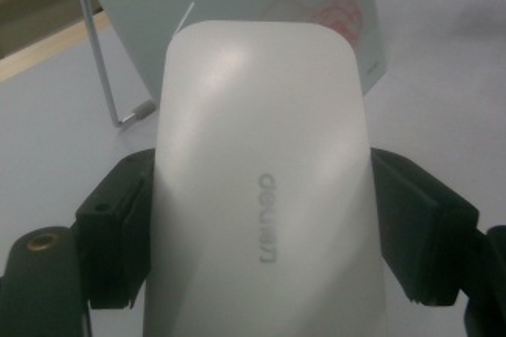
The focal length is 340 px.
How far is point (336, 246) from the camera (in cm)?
7.9
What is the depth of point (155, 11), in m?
0.153
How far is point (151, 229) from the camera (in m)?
0.083
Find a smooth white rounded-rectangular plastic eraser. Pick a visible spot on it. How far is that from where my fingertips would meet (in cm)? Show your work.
Where the fingertips would meet: at (257, 173), depth ≈ 11.4 cm
Smooth white rounded-rectangular plastic eraser: at (266, 255), depth ≈ 7.7 cm
Ahead = object depth - fingertip depth = 7.7 - 11.4 = -3.7 cm
Right of the fingertips ≈ -0.1 cm
Down from the fingertips ≈ 1.7 cm
Total distance = sqrt(ahead^2 + right^2 + down^2) = sqrt((-3.7)^2 + (-0.1)^2 + 1.7^2) = 4.1 cm
